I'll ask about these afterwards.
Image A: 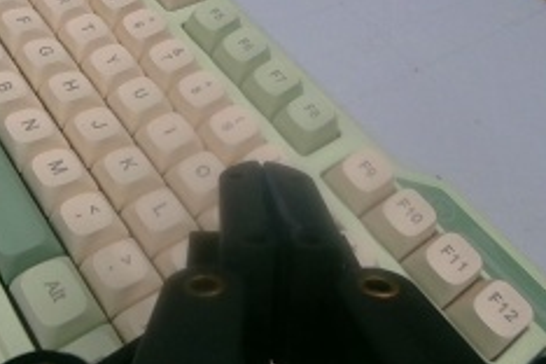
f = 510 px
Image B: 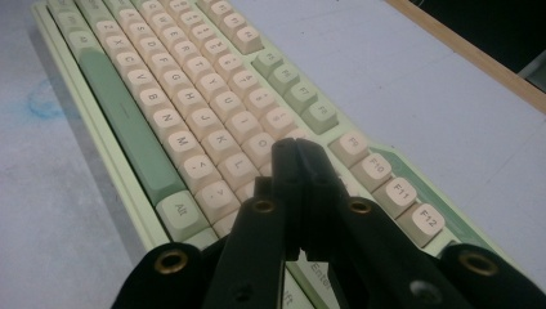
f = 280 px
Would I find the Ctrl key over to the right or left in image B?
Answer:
left
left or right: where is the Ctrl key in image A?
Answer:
left
